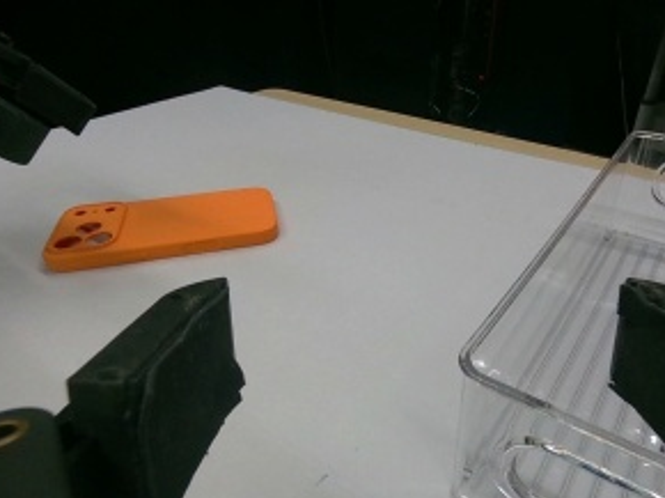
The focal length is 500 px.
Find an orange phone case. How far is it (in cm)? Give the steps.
Location: (108, 235)
Opposite edges: (50, 241), (273, 213)
Size in the image = sqrt((273 - 50)**2 + (241 - 213)**2) = 225 px
True size ~ 14.7 cm
Depth = focal length * true size / size in the image = 500 * 14.7 / 225 = 32.7 cm
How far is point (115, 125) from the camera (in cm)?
56.5
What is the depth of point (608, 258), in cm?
33.2
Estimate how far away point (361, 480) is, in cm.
20.0
